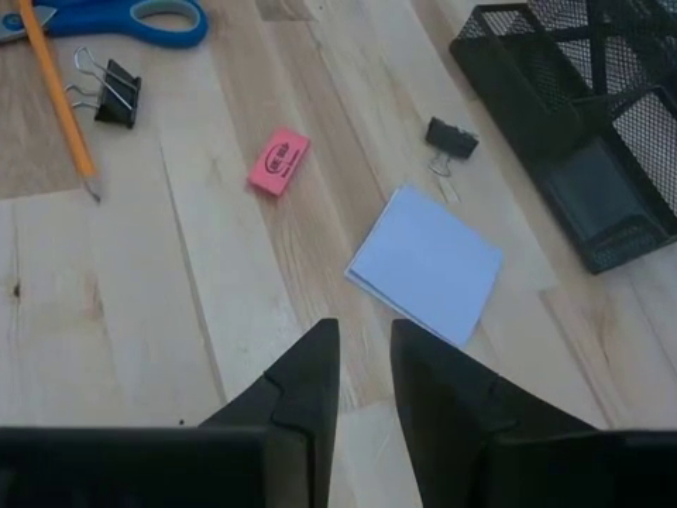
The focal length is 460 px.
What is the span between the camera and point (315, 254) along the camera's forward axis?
25.4cm

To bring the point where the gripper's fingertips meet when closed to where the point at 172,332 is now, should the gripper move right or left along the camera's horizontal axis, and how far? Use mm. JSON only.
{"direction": "left", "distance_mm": 85}

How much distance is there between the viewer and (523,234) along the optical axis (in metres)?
0.307

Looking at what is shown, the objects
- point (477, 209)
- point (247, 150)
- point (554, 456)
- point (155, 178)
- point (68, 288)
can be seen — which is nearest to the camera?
point (554, 456)

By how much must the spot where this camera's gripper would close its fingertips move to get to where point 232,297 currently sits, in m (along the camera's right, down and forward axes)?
(-0.060, 0.003, 0.120)

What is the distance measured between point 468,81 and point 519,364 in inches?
8.46

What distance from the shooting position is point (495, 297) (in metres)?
0.279

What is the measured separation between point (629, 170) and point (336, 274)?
264 mm

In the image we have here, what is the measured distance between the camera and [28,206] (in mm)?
217

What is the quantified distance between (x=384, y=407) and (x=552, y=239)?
0.169m

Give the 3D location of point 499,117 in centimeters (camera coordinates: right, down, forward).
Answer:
(11.7, -9.9, 33.8)

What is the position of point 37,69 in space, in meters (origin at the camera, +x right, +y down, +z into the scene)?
(-0.169, -0.103, 0.249)

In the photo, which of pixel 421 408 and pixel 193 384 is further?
pixel 193 384

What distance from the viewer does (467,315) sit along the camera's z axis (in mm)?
264

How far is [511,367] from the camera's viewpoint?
0.862 feet

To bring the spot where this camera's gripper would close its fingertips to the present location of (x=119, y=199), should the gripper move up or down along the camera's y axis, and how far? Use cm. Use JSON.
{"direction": "up", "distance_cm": 4.7}

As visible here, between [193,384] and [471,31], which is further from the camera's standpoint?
[471,31]

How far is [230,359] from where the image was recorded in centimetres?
21.8

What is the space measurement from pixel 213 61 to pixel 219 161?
7.7 centimetres

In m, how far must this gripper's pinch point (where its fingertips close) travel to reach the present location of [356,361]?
0.132

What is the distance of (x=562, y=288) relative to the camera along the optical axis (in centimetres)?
29.8

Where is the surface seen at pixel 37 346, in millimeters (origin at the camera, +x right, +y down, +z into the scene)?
(-132, 40, 194)

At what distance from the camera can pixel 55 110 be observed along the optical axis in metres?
0.242

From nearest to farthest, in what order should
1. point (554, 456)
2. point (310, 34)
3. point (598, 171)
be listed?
1. point (554, 456)
2. point (310, 34)
3. point (598, 171)

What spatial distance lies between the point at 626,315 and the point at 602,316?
0.019m

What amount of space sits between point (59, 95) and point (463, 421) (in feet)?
0.865

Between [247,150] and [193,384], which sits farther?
[247,150]
